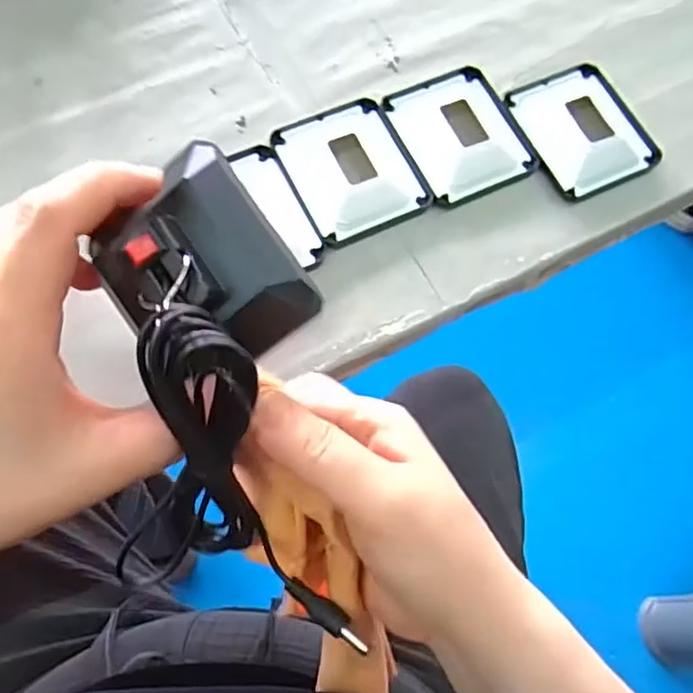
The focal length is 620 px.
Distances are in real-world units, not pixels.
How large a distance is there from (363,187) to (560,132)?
0.399 feet

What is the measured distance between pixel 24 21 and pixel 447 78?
0.862 feet

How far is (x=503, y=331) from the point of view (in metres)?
1.32

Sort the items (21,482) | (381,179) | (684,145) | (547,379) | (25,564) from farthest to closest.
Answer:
(547,379) > (25,564) > (684,145) > (381,179) > (21,482)

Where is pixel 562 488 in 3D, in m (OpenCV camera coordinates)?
(0.414, 0.272, 1.189)

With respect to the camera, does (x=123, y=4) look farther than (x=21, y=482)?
Yes

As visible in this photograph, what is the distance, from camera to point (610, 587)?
42.48 inches

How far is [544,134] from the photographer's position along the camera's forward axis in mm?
359

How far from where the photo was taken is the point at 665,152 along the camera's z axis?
373 mm

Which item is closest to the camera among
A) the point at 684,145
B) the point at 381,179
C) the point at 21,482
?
the point at 21,482

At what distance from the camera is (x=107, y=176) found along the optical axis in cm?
18.6

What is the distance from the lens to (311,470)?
0.20 m

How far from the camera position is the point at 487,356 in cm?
132.3

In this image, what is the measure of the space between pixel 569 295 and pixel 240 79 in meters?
1.02

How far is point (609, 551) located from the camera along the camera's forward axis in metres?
1.11

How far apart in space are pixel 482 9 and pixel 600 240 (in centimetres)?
17.2

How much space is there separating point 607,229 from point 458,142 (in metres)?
0.10

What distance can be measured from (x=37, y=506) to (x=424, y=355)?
1.18 metres

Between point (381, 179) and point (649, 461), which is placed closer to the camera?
point (381, 179)

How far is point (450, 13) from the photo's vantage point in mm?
397

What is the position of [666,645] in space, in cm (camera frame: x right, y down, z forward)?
(47.2, 44.2, 91.6)

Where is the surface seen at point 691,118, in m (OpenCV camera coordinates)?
(0.213, -0.141, 0.383)

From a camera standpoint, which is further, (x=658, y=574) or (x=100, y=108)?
(x=658, y=574)
